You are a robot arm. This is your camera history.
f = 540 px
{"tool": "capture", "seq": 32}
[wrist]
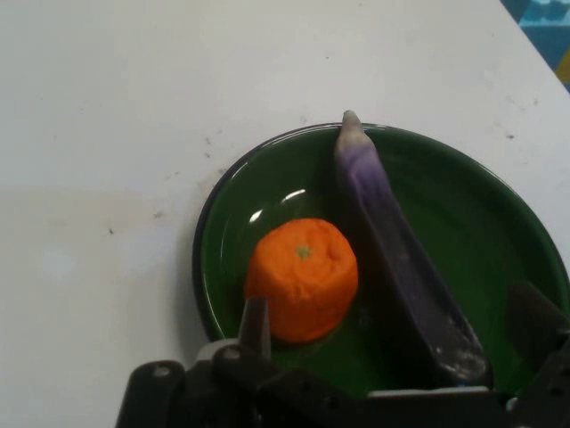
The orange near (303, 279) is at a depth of two hundred seventy-eight millimetres.
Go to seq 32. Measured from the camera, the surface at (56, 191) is three hundred forty-six millimetres away.
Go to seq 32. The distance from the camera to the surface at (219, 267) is three hundred ten millimetres.
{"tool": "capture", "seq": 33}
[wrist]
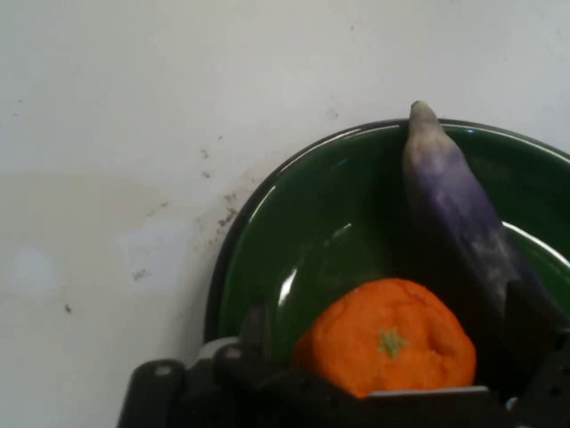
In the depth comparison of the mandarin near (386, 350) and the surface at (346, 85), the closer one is the mandarin near (386, 350).
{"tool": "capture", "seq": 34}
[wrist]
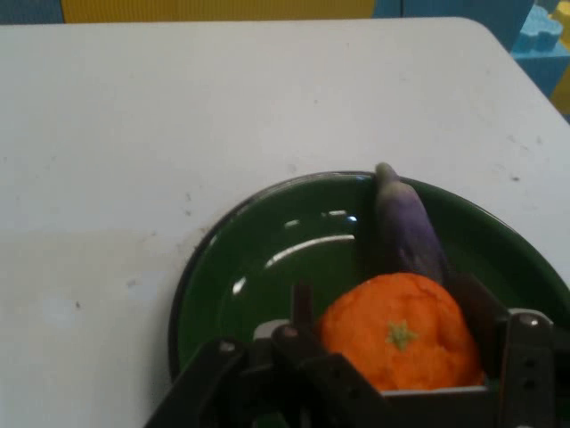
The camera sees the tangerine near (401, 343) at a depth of one hundred fifty-three millimetres.
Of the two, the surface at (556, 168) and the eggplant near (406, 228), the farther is the surface at (556, 168).
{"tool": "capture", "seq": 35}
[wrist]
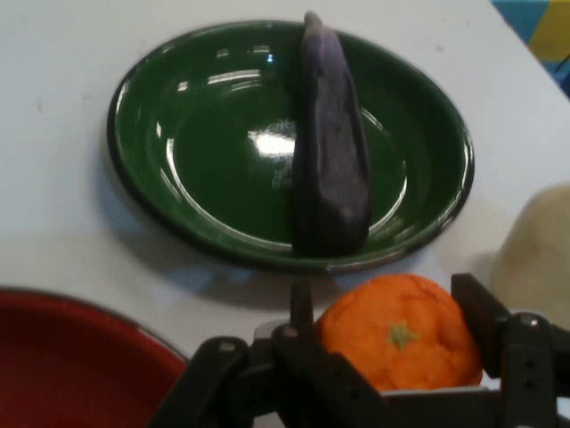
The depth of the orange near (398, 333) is one hundred fifty-two millimetres.
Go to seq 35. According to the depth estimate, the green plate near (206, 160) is three hundred forty-two millimetres from the camera.
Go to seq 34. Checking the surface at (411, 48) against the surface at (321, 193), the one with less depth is the surface at (321, 193).
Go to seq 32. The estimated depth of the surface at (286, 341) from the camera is three hundred one millimetres.
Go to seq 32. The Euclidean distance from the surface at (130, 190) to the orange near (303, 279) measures one hundred forty-four millimetres.
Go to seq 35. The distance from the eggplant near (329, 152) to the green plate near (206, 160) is eighty-two millimetres.
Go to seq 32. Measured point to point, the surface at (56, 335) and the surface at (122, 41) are two hundred fifty-six millimetres apart.
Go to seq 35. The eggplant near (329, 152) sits three hundred ten millimetres from the camera.
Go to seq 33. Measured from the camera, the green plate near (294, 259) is two hundred thirty-five millimetres away.
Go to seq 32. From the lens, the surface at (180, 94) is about four hundred sixteen millimetres away.
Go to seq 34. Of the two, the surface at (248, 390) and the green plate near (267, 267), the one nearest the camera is the surface at (248, 390).
